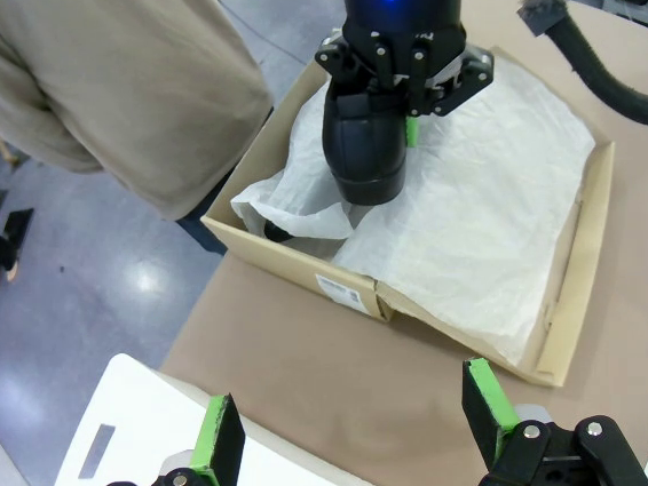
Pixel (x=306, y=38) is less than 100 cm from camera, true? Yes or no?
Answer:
No
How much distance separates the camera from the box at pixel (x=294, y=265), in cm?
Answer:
Approx. 42.8 cm
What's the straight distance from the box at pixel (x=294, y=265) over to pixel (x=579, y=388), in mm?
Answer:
Approx. 349 mm
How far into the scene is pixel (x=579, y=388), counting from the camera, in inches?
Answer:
Approx. 15.1 in
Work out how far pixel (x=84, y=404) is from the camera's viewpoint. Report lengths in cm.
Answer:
Approx. 156.6 cm
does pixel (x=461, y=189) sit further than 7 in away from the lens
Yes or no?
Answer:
Yes
